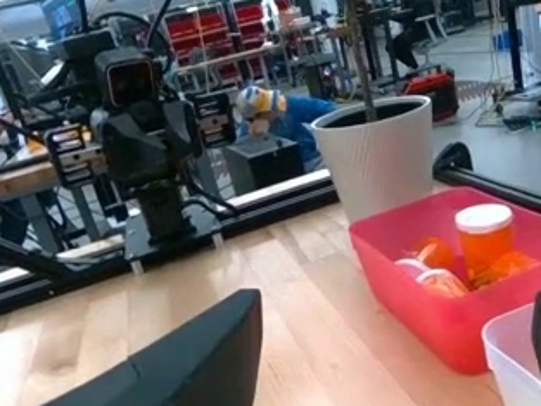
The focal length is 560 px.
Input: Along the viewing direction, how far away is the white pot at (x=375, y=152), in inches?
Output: 23
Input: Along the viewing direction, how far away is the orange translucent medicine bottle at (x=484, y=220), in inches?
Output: 18
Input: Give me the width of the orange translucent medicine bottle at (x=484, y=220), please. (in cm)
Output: 4
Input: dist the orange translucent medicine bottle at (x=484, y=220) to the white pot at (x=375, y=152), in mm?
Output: 155
